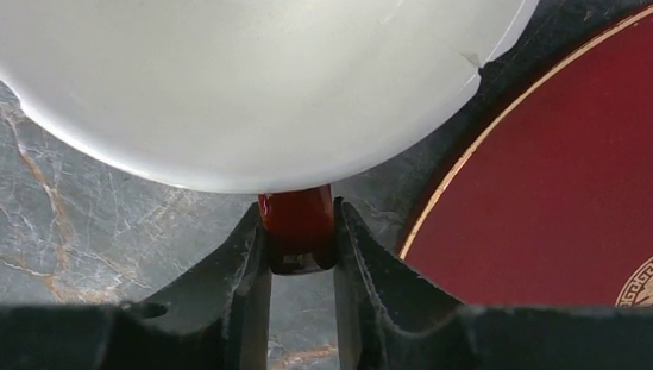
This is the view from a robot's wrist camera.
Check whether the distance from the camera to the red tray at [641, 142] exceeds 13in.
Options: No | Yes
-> No
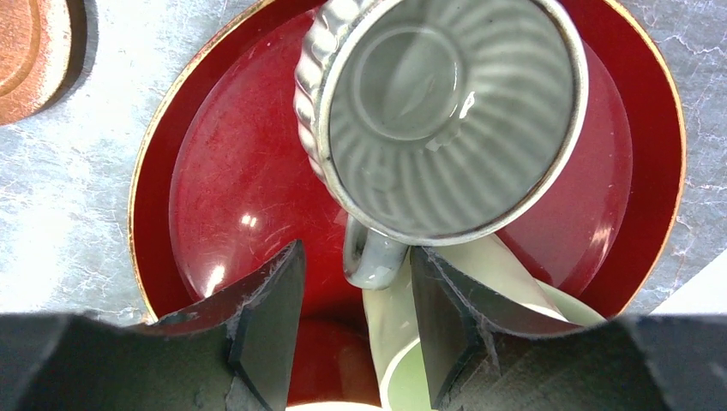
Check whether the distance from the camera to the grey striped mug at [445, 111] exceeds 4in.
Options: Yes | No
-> Yes
